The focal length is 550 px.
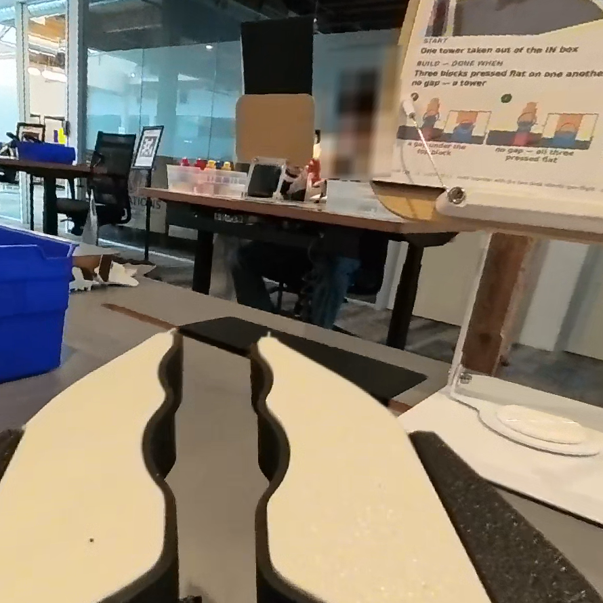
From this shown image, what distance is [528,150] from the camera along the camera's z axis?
0.419 m

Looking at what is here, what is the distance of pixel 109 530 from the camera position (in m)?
0.068

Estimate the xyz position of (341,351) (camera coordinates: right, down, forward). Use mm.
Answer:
(36, 61, 598)

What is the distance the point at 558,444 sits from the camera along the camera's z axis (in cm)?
41.4

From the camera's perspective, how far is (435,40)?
1.499ft

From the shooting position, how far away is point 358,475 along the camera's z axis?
0.275 feet

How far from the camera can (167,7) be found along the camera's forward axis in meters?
5.251

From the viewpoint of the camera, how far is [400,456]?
89 mm

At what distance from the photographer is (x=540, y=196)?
0.407 meters

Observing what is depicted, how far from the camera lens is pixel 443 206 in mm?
425
